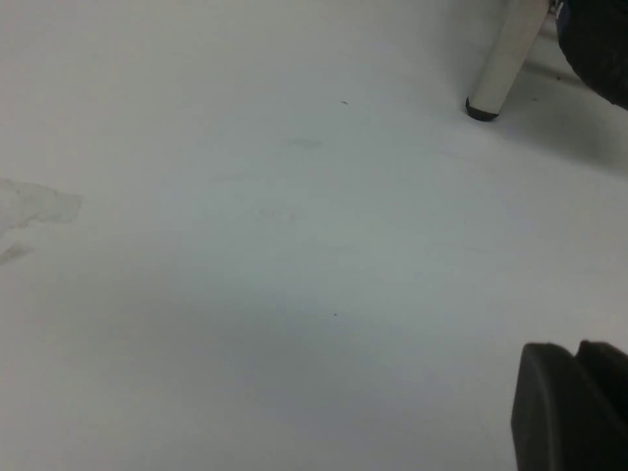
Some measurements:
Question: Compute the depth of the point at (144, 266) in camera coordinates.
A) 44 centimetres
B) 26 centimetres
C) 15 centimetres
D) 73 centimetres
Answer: B) 26 centimetres

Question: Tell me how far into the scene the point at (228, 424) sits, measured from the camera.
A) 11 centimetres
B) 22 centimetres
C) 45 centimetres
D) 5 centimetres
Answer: B) 22 centimetres

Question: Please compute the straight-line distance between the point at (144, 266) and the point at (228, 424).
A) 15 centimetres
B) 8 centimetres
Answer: B) 8 centimetres

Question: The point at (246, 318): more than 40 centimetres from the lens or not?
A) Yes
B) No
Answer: B) No

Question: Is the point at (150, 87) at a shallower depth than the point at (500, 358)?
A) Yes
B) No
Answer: B) No

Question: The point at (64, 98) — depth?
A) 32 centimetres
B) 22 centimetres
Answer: A) 32 centimetres

